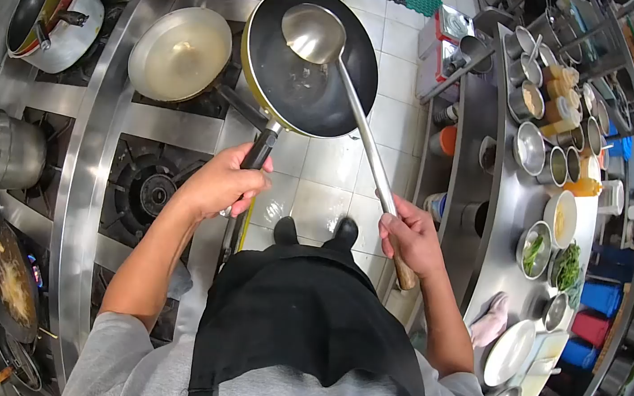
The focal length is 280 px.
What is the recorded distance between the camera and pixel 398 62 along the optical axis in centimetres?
147.4

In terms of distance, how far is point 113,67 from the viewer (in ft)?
1.770

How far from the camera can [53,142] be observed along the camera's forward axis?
1.660ft

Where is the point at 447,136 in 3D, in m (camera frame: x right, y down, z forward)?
(0.652, -0.286, 1.221)

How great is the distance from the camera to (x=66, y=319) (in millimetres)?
502

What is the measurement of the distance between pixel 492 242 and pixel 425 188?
67.3 cm

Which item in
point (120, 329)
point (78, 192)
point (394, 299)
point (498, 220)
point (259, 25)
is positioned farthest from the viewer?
point (394, 299)

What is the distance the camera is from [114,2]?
0.491 metres

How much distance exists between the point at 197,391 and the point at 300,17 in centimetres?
54.5

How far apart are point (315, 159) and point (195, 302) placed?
3.173 ft

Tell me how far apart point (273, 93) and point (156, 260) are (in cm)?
33.6

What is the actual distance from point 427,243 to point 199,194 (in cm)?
33.3

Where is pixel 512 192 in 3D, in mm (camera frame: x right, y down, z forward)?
(600, -5, 681)

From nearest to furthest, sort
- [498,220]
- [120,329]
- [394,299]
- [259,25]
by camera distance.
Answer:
[120,329]
[259,25]
[498,220]
[394,299]

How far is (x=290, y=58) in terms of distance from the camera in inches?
18.71

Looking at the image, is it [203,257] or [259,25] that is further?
[203,257]

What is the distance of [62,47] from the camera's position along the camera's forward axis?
1.280 ft

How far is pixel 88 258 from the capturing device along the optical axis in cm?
59.0

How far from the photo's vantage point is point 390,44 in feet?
4.813

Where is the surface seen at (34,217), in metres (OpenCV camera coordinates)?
(-0.765, 0.073, 0.451)

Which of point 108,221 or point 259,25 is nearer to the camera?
point 259,25

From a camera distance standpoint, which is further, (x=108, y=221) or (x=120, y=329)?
(x=108, y=221)

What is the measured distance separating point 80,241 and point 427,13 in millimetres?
2244
